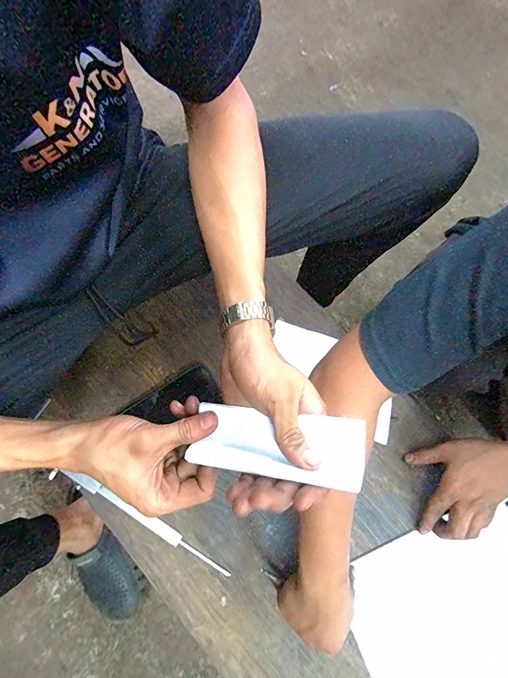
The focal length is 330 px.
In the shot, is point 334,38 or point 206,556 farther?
point 334,38

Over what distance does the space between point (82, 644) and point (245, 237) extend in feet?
2.86

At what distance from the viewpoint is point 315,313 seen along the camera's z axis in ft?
1.81

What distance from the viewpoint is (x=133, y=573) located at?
0.67 m

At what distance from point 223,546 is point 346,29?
1422 mm

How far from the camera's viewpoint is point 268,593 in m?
0.46

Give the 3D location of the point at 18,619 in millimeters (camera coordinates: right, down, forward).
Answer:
(-480, 571, 681)

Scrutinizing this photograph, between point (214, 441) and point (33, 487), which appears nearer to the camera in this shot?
point (214, 441)

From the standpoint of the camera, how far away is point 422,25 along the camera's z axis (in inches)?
39.93

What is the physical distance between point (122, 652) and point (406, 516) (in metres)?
0.64

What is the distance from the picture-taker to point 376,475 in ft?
1.66

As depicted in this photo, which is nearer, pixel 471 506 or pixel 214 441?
pixel 214 441

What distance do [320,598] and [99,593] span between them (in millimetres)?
514

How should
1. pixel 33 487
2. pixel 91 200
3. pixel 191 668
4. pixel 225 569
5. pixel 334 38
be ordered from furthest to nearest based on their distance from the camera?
pixel 334 38 > pixel 33 487 > pixel 191 668 > pixel 225 569 > pixel 91 200

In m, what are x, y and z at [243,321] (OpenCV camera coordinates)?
(-0.009, -0.015, 0.281)

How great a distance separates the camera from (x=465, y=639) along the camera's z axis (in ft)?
1.52

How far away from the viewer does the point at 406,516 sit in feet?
1.58

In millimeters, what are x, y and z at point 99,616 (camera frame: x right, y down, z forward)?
(-317, 569, 686)

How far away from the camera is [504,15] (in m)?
1.04

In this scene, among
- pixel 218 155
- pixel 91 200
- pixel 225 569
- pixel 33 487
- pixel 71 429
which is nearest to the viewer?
pixel 71 429

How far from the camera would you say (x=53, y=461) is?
0.866 feet

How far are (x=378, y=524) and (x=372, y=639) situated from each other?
0.14 metres

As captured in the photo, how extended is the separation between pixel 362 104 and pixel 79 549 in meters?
1.30
